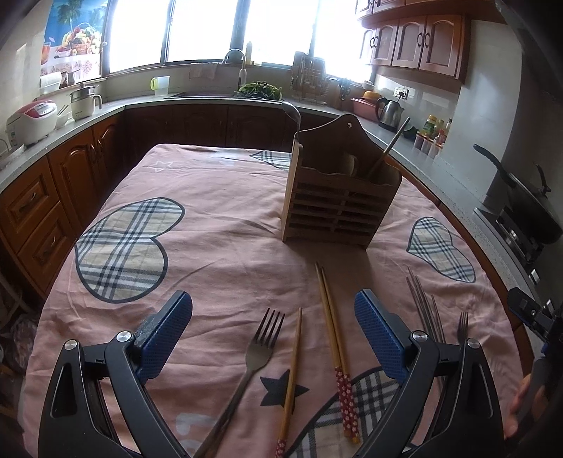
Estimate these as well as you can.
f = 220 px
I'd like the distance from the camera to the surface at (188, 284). I'd estimate 9.1 inches.
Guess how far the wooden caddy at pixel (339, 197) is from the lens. The depth is 10.5 inches.
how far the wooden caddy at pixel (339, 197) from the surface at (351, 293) It's about 4.9 inches.
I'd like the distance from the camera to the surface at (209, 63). About 51.1 inches from the camera.
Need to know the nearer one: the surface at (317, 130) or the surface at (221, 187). Should be the surface at (317, 130).
